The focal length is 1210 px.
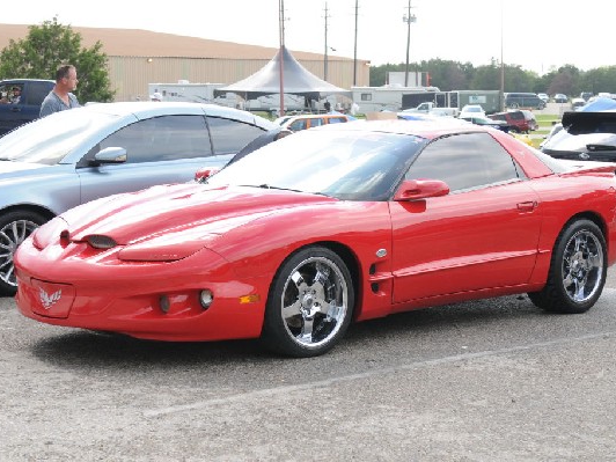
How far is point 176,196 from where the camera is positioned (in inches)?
276

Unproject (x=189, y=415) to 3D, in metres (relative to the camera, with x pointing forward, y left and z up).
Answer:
(5.28, 0.52, -0.80)

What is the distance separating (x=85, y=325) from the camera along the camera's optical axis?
620 centimetres

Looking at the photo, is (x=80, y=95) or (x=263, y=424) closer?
(x=263, y=424)

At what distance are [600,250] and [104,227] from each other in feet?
11.8

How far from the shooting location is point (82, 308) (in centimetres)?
618

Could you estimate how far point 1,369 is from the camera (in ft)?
20.2

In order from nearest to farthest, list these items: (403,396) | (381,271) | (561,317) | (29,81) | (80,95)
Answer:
(403,396)
(381,271)
(561,317)
(29,81)
(80,95)

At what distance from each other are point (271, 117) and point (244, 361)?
5660cm

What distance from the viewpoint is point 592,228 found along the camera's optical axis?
26.9 ft

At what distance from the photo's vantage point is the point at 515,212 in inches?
302

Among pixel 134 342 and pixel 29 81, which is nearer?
pixel 134 342

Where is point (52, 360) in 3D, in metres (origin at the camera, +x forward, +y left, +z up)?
(6.40, 1.34, -0.68)

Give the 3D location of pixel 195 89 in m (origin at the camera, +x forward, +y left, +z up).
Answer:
(68.86, 6.40, 8.00)

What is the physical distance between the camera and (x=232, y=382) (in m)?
5.94

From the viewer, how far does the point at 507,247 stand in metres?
7.63

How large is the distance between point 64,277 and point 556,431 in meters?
2.62

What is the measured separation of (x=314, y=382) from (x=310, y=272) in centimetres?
80

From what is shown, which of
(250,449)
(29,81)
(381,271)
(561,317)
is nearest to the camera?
(250,449)

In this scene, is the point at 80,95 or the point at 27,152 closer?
the point at 27,152

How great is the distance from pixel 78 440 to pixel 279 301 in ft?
5.66

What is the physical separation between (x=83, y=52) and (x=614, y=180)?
3965 cm

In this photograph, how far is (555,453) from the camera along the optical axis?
15.8 ft
